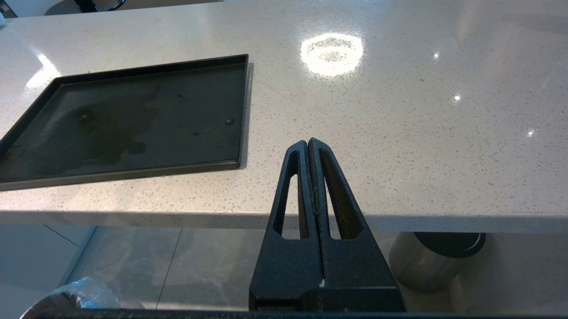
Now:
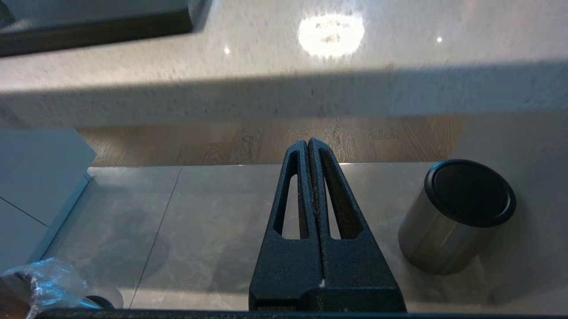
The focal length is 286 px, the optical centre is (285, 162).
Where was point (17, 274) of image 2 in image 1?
[63, 294]
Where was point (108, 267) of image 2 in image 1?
[132, 282]
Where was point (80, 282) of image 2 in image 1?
[113, 299]
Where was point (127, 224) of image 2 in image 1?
[147, 243]
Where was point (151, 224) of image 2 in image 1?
[168, 243]
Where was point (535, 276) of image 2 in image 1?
[501, 299]
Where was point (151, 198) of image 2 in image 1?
hidden
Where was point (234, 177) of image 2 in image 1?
hidden
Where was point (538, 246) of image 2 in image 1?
[503, 273]
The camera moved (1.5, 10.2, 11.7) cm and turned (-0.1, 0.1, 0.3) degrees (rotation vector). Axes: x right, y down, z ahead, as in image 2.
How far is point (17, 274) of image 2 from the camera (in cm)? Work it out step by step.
Same point in image 1: (63, 294)
Lens distortion: small
Without the rotation = (63, 294) rotated by (0.1, -0.1, -0.3) degrees = (63, 295)
Shift in x = 63 − 17 = 46 px
Pixels from centre = 63 − 285 = -222 px
Depth = (focal length × move right − pixels from centre × move ahead) / shift = (286 × 1.5 − (-222) × 11.7) / 46 = (429 − (-2597.4)) / 46 = 3026.4 / 46 = 65.8 cm
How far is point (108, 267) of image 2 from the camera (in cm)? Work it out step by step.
Same point in image 1: (132, 282)
Lens distortion: small
Without the rotation = (132, 282) rotated by (0.1, -0.1, -0.3) degrees = (132, 282)
Shift in x = 132 − 108 = 24 px
Pixels from centre = 132 − 285 = -153 px
Depth = (focal length × move right − pixels from centre × move ahead) / shift = (286 × 1.5 − (-153) × 11.7) / 24 = (429 − (-1790.1)) / 24 = 2219.1 / 24 = 92.5 cm
